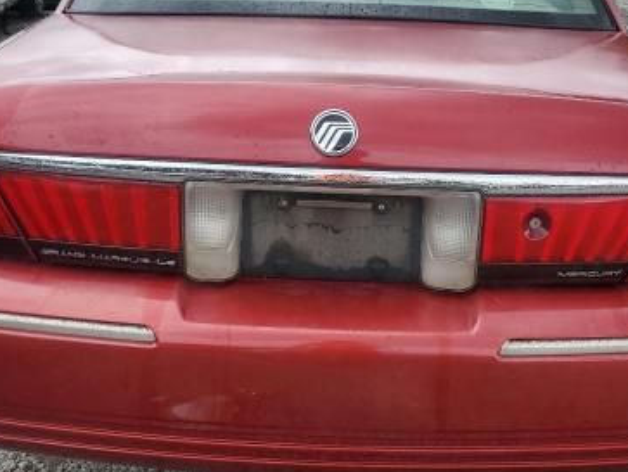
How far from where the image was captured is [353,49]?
205cm

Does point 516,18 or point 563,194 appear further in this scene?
point 516,18

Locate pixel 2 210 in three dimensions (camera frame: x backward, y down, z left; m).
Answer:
(-1.82, -0.05, 0.61)

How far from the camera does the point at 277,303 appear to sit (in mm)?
1783

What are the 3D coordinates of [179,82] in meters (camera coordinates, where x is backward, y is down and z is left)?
(-1.79, -0.30, 0.26)

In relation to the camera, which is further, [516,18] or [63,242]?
[516,18]

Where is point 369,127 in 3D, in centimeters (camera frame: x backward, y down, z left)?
(-169, -20, -10)

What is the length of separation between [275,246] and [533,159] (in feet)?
1.71

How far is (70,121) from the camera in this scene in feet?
5.79

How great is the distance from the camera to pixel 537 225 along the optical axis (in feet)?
5.76

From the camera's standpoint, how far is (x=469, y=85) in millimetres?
1808

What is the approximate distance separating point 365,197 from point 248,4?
923 millimetres

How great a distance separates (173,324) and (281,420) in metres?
0.28

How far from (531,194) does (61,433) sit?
3.39ft

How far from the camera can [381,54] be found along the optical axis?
202 centimetres

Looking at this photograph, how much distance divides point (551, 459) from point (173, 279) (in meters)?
0.82

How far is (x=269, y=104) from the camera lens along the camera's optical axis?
173cm

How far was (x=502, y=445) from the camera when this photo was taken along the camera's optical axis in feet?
5.92

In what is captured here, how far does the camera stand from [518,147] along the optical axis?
5.63 ft

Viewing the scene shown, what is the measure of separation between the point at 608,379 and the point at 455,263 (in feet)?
1.18
